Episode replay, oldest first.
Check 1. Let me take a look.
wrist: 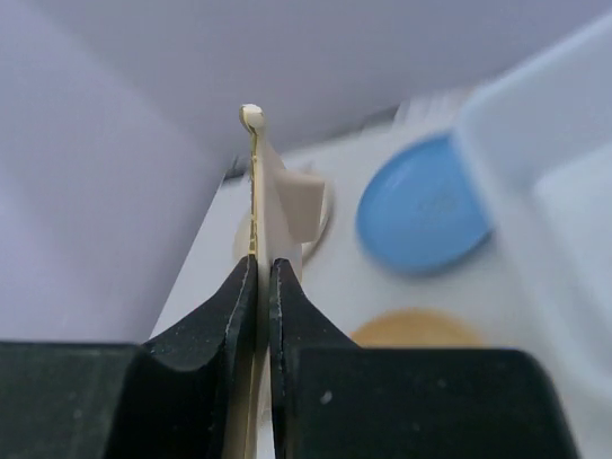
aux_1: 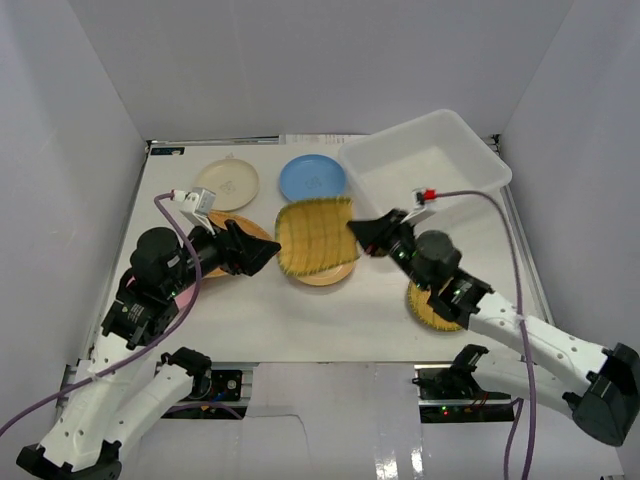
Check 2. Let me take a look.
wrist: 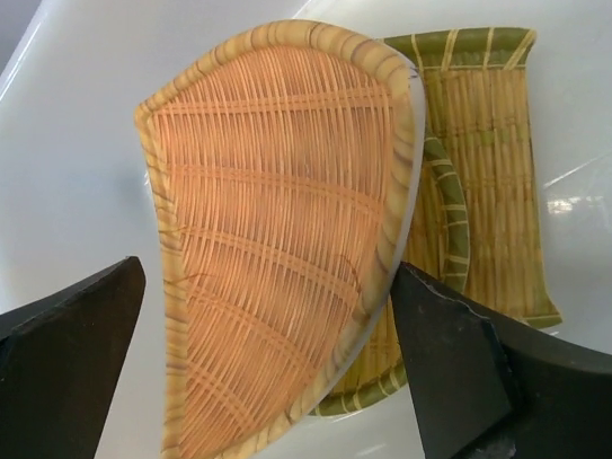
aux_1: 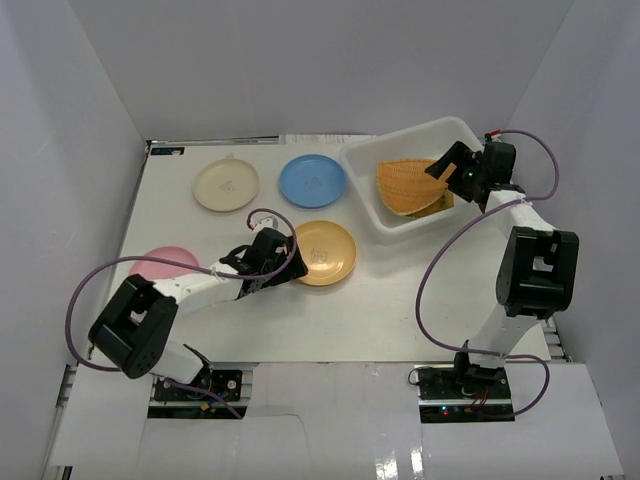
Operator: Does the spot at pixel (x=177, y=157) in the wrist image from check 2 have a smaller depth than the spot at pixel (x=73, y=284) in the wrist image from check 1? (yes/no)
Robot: Yes.
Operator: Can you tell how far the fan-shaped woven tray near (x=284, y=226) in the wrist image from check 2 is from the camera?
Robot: 21.6 cm.
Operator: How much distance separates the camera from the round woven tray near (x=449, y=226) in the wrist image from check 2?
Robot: 19.5 cm.
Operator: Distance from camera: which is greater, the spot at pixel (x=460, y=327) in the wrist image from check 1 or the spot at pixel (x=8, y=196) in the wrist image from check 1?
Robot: The spot at pixel (x=8, y=196) in the wrist image from check 1.
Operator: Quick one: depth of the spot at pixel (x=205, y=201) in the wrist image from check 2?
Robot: 25.0 cm.
